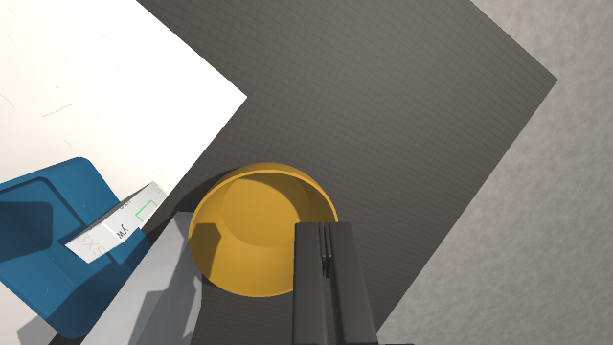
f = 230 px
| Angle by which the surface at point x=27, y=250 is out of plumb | 0 deg |
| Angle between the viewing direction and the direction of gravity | 21 deg |
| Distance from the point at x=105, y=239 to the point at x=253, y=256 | 15.9 centimetres |
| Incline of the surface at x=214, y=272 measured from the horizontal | 88 deg |
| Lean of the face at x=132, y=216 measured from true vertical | 0 deg |
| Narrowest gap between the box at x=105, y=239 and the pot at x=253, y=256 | 4.1 centimetres |
